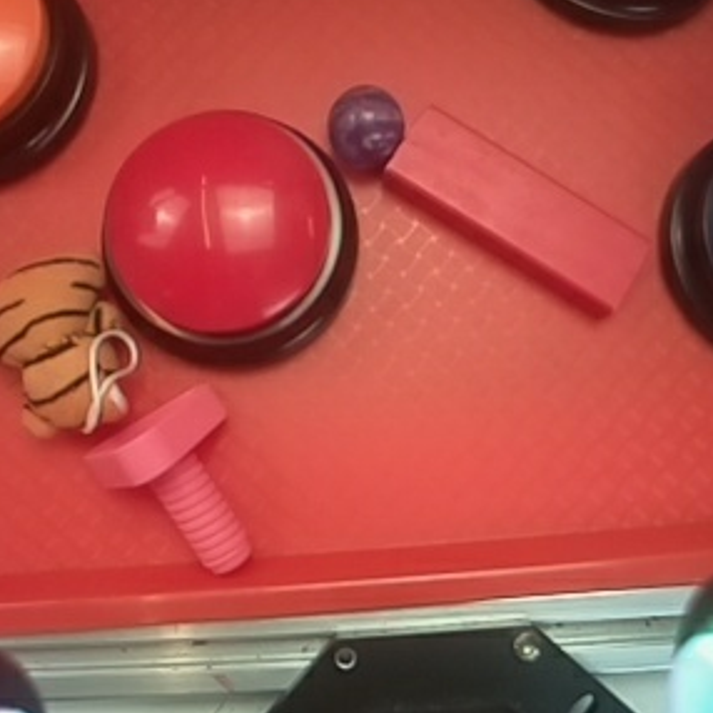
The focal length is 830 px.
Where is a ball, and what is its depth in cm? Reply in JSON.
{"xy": [365, 123], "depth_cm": 26.6}
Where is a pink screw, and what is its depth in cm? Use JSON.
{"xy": [188, 469], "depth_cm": 26.8}
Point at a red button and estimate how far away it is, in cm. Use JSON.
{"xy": [223, 230], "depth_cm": 25.1}
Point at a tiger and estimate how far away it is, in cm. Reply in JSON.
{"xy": [56, 337], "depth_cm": 25.7}
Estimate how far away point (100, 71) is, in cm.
29.2
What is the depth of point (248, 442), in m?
0.285
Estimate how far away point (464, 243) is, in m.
0.289
